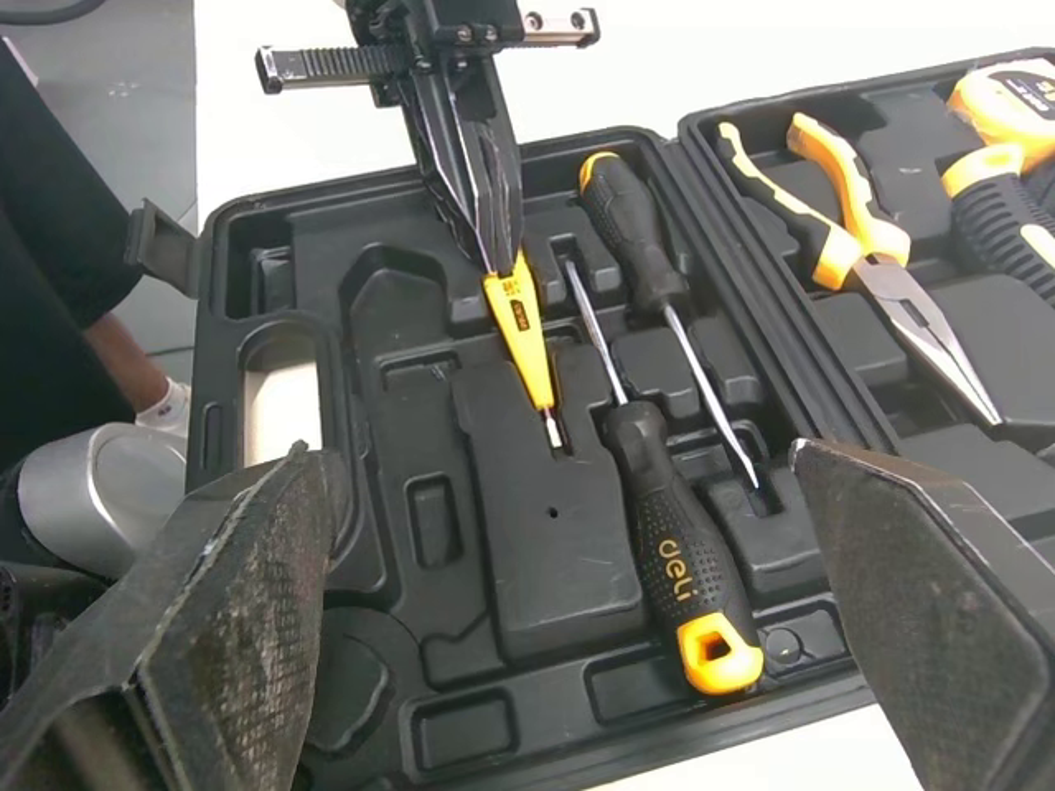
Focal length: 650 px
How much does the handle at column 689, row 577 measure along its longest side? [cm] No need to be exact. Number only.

9

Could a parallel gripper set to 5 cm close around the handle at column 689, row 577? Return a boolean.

True

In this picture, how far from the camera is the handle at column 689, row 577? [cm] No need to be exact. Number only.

17

